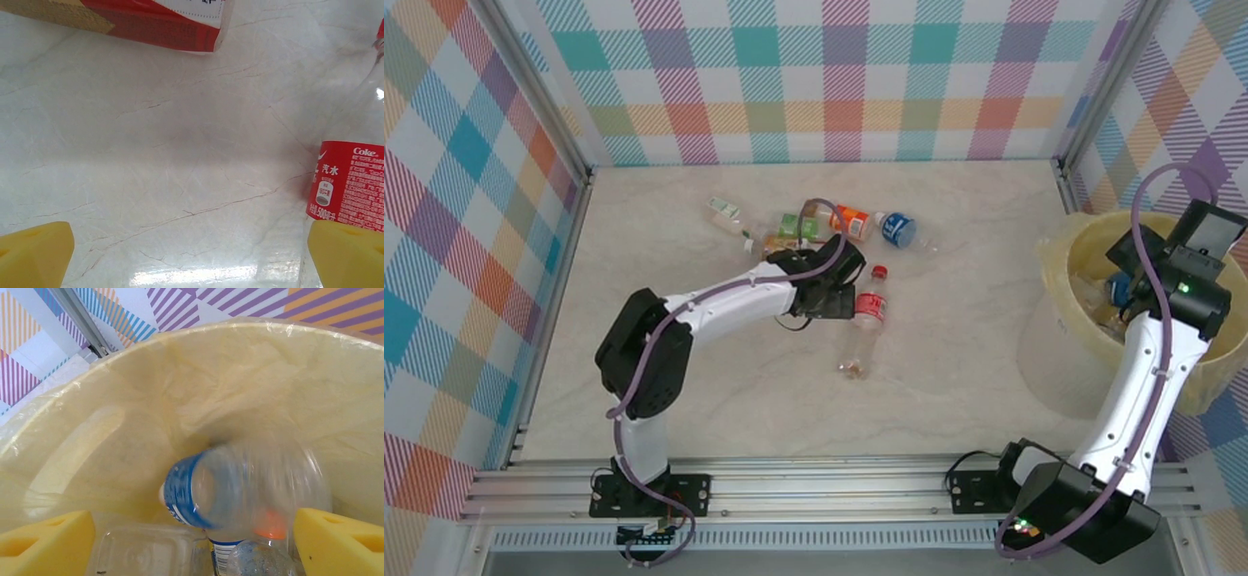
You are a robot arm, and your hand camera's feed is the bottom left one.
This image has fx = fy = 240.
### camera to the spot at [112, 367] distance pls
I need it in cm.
about 13.7 cm

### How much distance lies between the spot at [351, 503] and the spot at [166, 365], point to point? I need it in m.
about 0.191 m

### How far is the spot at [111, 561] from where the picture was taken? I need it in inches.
about 7.7 in

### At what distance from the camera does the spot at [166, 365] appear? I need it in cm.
about 14.9 cm

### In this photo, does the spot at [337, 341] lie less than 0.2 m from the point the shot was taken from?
yep

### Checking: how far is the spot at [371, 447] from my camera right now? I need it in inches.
about 6.0 in

